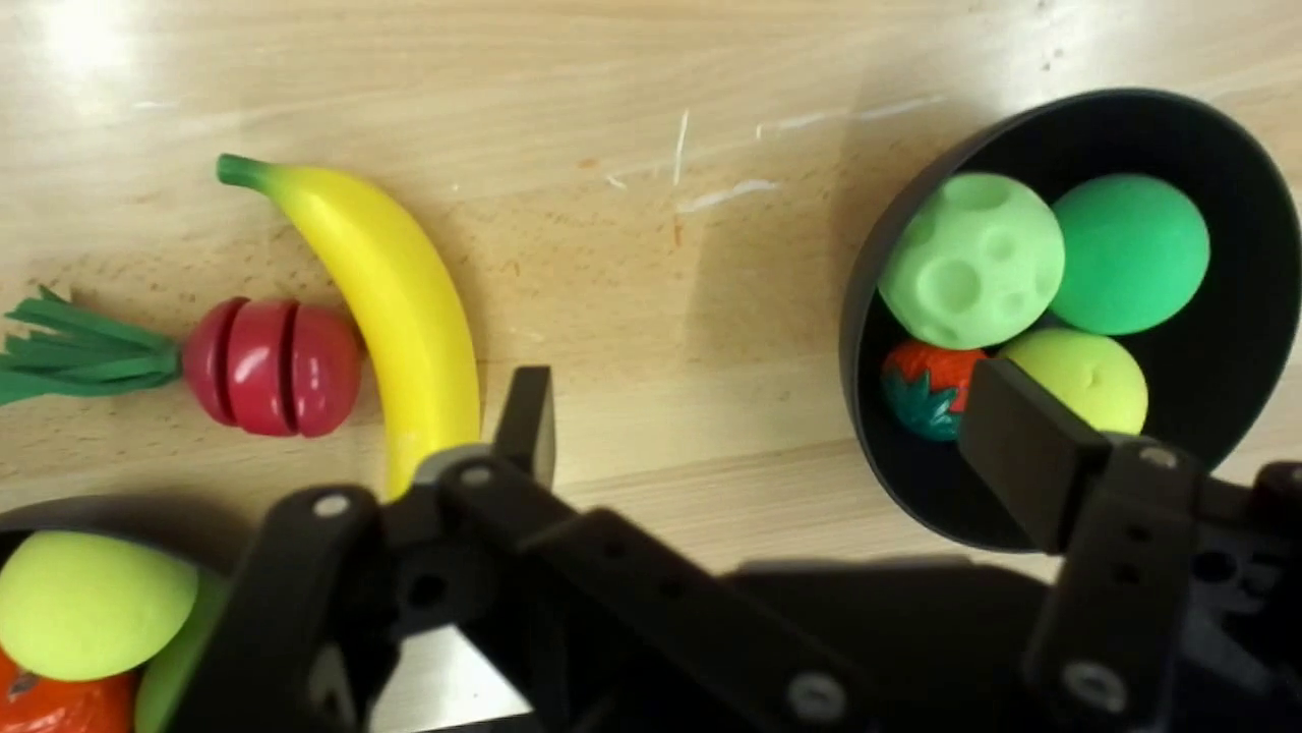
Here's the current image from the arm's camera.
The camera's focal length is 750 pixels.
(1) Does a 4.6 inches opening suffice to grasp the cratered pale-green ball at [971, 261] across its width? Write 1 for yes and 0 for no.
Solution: 1
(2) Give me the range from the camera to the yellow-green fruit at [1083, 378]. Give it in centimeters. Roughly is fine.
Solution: The depth of the yellow-green fruit at [1083, 378] is 28 centimeters.
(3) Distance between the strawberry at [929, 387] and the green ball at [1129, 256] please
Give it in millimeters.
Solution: The straight-line distance between the strawberry at [929, 387] and the green ball at [1129, 256] is 82 millimeters.
